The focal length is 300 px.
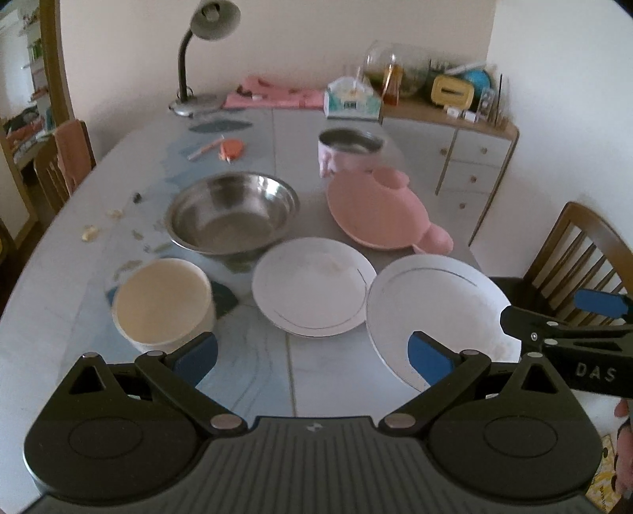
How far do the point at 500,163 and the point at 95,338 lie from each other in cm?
136.0

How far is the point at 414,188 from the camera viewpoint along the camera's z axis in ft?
1.854

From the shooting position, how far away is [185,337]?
0.256 meters

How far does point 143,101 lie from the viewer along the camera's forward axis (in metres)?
0.961

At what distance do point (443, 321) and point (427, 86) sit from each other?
1.030 meters

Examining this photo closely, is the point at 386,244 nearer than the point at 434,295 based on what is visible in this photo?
No

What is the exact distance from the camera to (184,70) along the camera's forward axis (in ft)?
2.527

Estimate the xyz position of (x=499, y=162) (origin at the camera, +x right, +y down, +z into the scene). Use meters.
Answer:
(0.761, -0.411, 0.998)

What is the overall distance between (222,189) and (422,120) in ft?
2.426

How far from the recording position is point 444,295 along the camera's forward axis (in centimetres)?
37.6

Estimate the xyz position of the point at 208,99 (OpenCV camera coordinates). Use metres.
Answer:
(-0.366, -0.569, 0.878)

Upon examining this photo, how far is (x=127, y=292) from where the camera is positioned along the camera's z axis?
285mm

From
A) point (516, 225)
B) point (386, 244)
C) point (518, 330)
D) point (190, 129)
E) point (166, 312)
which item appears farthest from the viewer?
point (516, 225)

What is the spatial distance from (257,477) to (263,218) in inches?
17.33

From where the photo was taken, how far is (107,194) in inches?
19.85

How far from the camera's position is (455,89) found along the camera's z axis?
915 mm

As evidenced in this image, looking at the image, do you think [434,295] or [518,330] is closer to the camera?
[518,330]

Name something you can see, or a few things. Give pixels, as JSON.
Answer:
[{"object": "worktop", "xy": [52, 285]}]
